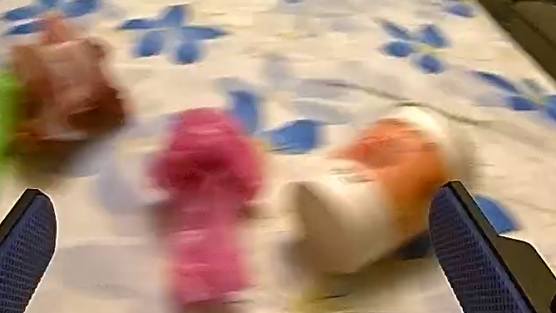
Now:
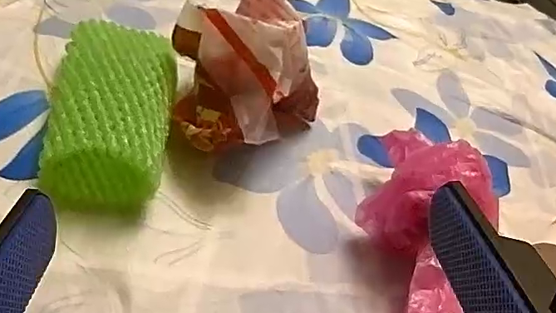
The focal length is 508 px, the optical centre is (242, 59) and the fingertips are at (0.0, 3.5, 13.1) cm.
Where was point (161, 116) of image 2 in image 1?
[4, 131]
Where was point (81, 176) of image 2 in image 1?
out of view
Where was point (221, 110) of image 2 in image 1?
[35, 118]
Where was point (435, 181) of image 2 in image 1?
[184, 146]
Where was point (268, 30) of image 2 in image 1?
[48, 52]
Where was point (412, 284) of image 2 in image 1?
[180, 228]
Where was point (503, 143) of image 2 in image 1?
[321, 106]
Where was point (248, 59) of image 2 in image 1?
[44, 77]
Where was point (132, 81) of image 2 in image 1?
out of view
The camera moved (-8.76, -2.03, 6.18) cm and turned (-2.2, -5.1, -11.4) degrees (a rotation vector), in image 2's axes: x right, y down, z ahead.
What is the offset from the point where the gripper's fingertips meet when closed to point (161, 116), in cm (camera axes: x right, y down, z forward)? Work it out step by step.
Match in image 1: (4, 131)
Lens distortion: too large to triangulate
Depth ≈ 22.0 cm
Right of the camera = (x − centre x) × depth / focal length = (161 − 242) × 22.0 / 508 = -3.5 cm
Down from the camera = (y − centre y) × depth / focal length = (116 − 59) × 22.0 / 508 = 2.5 cm
From the fingertips = (right, down, depth) − fingertips = (-3.5, 2.5, 22.0) − (0.0, 3.5, 13.1) = (-3.5, -1.0, 8.9) cm
Would closing now pinch that exact spot? no
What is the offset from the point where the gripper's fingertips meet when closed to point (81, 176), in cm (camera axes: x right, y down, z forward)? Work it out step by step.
Match in image 1: out of view, so can't triangulate
Depth ≈ 18.8 cm
Right of the camera ≈ -6.3 cm
Down from the camera ≈ 4.6 cm
From the fingertips = (right, down, depth) − fingertips = (-6.3, 4.6, 18.8) − (0.0, 3.5, 13.1) = (-6.3, 1.1, 5.7) cm
Would closing now pinch that exact spot? no
